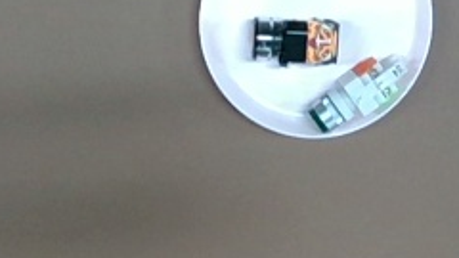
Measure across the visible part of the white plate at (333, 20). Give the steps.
Real span ≈ 18.4 cm
Opposite edges: (199, 20), (431, 20)
Span in pixels = 431 - 199 = 232 px
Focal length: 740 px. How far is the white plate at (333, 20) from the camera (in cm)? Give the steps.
Depth = focal length * real span / span in pixels = 740 * 18.4 / 232 = 58.7 cm
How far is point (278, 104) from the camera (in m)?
0.607
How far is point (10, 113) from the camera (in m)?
0.602
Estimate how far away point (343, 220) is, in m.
0.629
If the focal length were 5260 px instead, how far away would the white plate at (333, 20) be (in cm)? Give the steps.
Depth = focal length * real span / span in pixels = 5260 * 18.4 / 232 = 417.2 cm
